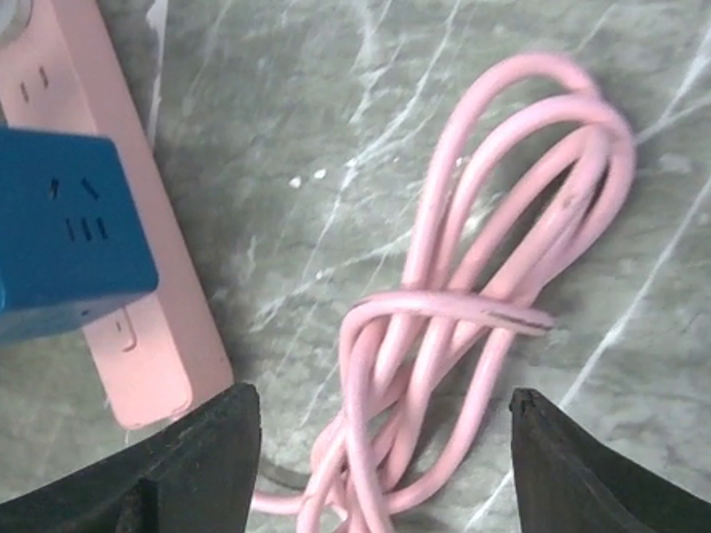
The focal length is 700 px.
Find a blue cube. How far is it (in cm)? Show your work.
Location: (31, 186)
Endpoints: (34, 132), (37, 337)
Apparent size = √((37 − 34)² + (337 − 132)²) = 205 px
Real size ≈ 6.6 cm
Distance = focal length × real size / apparent size = 700 × 6.6 / 205 = 22.5 cm
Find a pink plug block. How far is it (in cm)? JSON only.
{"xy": [159, 354], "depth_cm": 25.6}
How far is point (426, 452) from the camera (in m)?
0.253
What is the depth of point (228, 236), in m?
0.273
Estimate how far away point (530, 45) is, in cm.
22.2
